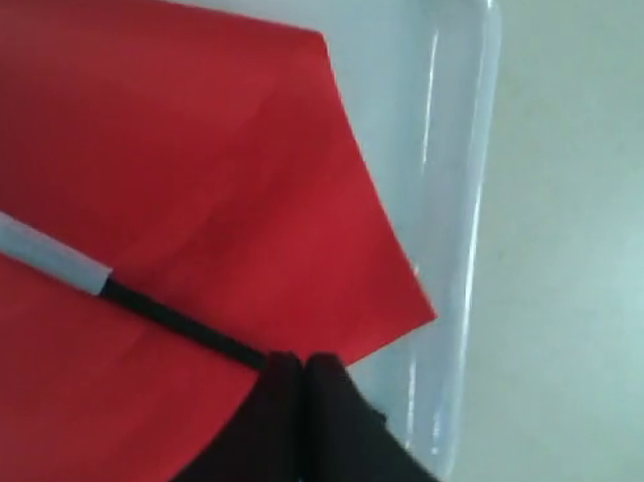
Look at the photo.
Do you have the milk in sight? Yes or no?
no

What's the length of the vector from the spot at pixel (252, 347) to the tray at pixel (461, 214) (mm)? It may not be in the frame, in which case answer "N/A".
87 millimeters

